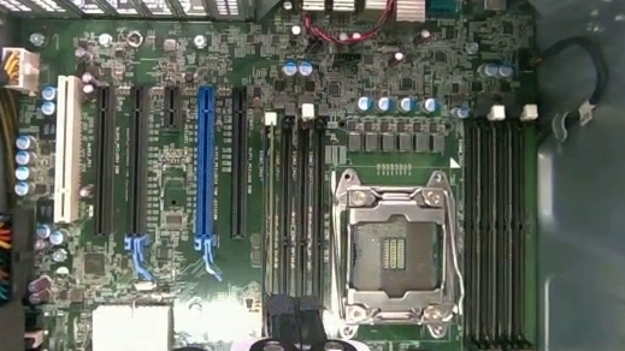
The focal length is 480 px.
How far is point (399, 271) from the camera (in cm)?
29.1
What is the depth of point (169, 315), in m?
0.284
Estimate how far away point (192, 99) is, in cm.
29.4
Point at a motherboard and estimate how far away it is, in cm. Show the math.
Pixel: (218, 167)
Edge pixels: (35, 212), (533, 188)
Apparent size = √((533 - 35)² + (212 - 188)²) = 499 px
Physical size ≈ 30.9 cm
Distance = focal length × physical size / apparent size = 480 × 30.9 / 499 = 29.7 cm
